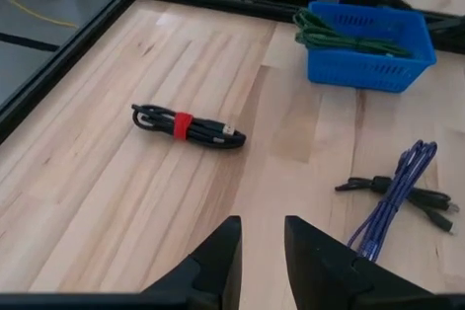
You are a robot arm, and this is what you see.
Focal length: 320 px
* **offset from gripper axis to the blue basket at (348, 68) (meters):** 0.13 to the right, 0.05 up
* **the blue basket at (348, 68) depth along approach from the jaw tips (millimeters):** 316
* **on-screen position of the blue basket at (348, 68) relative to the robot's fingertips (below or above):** above
